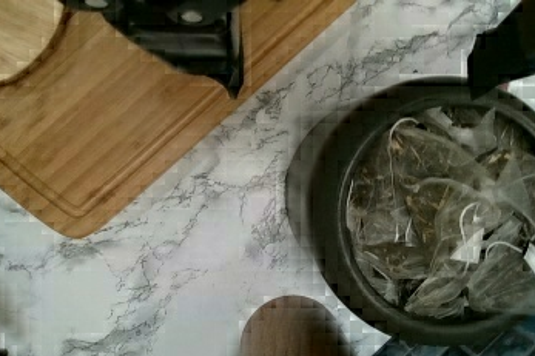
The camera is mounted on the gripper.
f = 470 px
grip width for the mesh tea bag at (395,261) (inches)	0.8
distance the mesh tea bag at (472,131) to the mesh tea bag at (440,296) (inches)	3.7
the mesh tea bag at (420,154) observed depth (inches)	10.4
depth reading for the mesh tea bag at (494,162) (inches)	10.2
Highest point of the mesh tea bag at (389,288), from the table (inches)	5.3
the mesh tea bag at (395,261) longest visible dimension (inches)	1.2
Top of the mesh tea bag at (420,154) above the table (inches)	6.1
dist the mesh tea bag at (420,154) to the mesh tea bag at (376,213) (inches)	1.6
